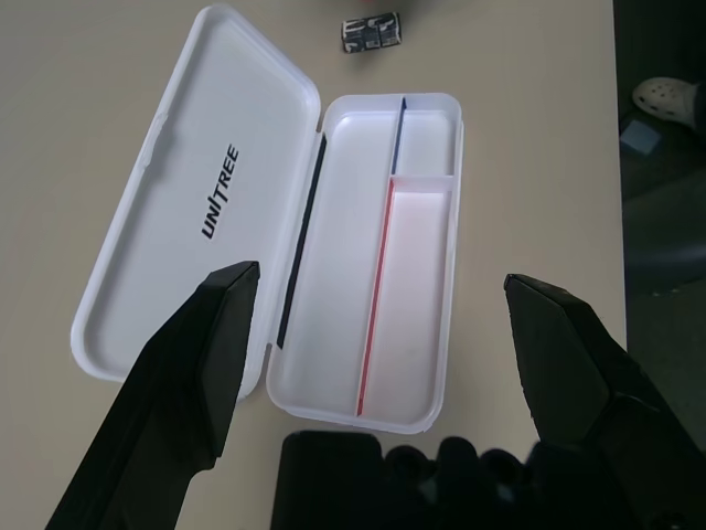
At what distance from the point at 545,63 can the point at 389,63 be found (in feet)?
0.34

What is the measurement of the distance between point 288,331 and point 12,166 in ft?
0.89

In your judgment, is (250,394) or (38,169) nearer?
(250,394)

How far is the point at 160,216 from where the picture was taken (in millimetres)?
195

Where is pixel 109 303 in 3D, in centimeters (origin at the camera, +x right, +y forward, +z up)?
(-9.8, 17.4, -1.4)

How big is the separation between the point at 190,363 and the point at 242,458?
157 millimetres

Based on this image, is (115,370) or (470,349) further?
(470,349)

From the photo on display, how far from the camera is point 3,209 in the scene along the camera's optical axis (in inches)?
12.32

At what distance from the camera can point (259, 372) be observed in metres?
0.22

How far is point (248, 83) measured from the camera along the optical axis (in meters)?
0.24

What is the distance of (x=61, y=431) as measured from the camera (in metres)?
0.23

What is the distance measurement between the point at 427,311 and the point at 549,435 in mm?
130

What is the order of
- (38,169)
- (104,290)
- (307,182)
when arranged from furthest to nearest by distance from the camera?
(38,169) > (307,182) > (104,290)

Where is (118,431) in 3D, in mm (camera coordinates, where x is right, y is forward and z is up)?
(-37, 68, -26)

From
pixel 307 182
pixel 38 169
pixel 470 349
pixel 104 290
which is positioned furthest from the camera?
pixel 38 169

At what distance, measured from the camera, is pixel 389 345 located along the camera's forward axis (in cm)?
22.1

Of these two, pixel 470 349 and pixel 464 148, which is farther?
pixel 464 148

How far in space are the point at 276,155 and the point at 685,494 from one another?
234 millimetres

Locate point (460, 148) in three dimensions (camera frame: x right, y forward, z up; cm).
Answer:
(6.3, 25.6, 7.0)

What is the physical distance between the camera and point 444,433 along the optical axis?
20.2cm

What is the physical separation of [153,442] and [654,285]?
47.5cm

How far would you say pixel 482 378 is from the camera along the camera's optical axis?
20.9 cm

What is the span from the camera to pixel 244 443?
217mm
